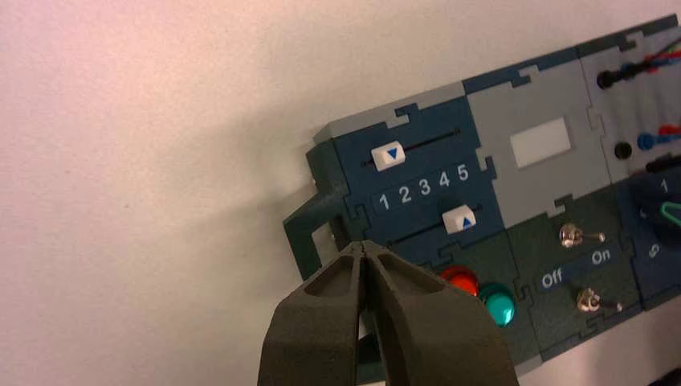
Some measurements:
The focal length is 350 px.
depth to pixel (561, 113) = 25.5 cm
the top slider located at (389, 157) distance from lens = 21.6 cm
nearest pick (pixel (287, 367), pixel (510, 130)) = pixel (287, 367)
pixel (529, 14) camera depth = 34.4 cm
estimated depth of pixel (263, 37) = 29.4 cm
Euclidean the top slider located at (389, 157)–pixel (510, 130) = 9.8 cm
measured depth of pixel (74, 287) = 27.1 cm
